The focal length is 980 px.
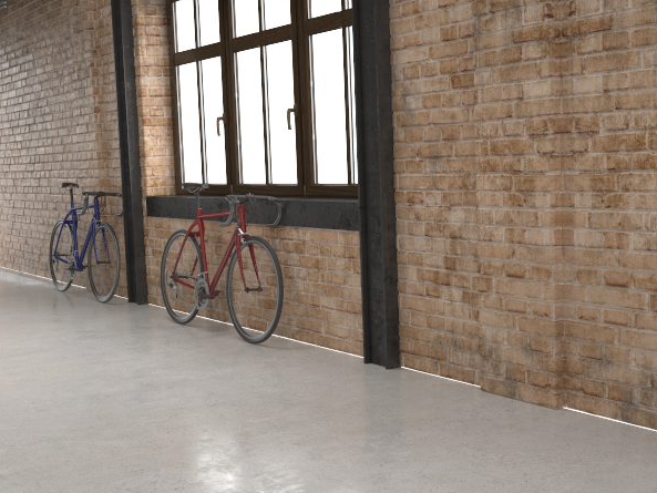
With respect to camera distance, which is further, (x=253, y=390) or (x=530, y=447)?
(x=253, y=390)

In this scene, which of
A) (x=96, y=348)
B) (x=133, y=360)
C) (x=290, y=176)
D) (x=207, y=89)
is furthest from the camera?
(x=207, y=89)

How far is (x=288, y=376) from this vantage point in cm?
535

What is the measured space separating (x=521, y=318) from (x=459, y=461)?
1.03 meters

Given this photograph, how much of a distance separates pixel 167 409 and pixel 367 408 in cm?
96

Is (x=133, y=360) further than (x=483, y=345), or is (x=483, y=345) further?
(x=133, y=360)

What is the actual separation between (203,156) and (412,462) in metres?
4.50

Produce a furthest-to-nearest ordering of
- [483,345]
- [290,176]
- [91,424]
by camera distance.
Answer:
[290,176]
[483,345]
[91,424]

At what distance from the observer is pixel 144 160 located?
8.11 metres

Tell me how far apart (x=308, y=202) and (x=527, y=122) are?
76.2 inches

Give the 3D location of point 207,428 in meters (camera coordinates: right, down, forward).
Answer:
(-0.54, 0.81, 4.37)

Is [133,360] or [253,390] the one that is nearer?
[253,390]

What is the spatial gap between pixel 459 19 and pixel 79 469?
9.11ft

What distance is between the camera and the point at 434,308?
520 cm

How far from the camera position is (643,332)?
4120 millimetres

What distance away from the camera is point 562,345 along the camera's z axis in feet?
14.7

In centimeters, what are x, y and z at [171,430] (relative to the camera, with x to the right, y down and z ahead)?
(-70, 82, 435)

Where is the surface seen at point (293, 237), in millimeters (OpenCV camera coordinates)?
(-229, -57, 6297)

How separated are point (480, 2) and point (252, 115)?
9.12ft

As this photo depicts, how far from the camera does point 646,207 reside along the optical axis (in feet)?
13.3

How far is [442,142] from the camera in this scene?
5044 mm

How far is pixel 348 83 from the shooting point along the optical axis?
612 cm

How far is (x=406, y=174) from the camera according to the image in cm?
532
